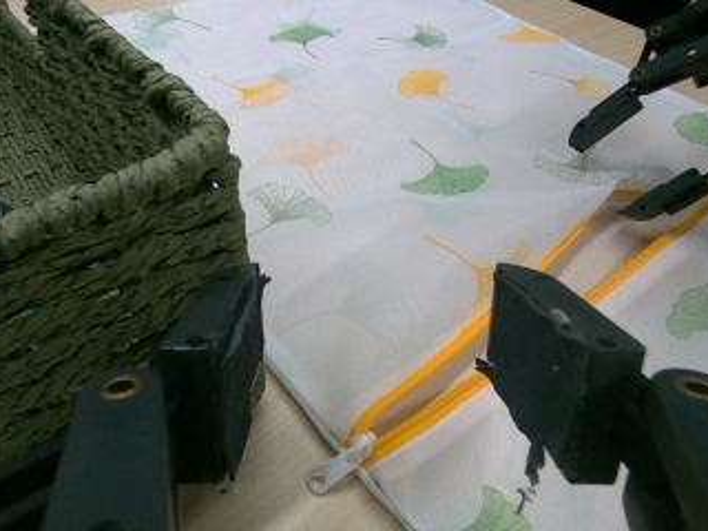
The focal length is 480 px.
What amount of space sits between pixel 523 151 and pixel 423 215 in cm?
10.3

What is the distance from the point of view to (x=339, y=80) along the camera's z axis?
36.3 centimetres

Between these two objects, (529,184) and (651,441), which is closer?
(651,441)

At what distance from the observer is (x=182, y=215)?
0.102 m

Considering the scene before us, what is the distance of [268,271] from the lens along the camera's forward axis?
23.2 centimetres

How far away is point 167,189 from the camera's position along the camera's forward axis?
0.304ft

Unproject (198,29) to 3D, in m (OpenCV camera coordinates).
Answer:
(-0.133, -0.201, 0.404)

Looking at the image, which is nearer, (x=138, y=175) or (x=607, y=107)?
(x=138, y=175)

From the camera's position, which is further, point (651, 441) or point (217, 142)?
point (217, 142)

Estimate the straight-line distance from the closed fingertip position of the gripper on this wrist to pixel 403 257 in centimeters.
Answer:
13.5

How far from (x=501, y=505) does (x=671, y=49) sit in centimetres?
25.4

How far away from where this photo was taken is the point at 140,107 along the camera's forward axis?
0.128 m

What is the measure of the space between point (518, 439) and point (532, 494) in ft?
0.067

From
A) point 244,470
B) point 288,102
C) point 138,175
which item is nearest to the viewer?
point 138,175

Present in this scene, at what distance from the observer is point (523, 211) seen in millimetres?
281

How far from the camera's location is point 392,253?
249 mm

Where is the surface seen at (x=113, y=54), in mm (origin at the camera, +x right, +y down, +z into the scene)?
(-63, -56, 124)

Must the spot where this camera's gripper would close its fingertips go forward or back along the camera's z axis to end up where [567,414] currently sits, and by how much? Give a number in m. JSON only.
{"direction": "back", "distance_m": 0.038}

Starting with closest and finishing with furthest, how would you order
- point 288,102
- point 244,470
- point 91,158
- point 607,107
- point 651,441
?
point 651,441 < point 244,470 < point 91,158 < point 607,107 < point 288,102

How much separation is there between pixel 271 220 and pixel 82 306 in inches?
6.45

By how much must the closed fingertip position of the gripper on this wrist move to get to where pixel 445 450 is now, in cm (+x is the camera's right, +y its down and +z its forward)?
(2.9, 6.2, 6.9)

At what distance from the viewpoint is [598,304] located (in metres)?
0.239

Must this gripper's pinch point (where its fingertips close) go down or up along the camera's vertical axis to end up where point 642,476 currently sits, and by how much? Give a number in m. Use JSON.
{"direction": "down", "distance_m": 0.021}

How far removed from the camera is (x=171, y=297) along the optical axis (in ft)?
0.371

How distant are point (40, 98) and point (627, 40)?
0.512 m

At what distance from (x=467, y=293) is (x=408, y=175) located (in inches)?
3.59

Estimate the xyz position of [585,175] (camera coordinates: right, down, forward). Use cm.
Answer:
(14.7, -5.7, 31.0)
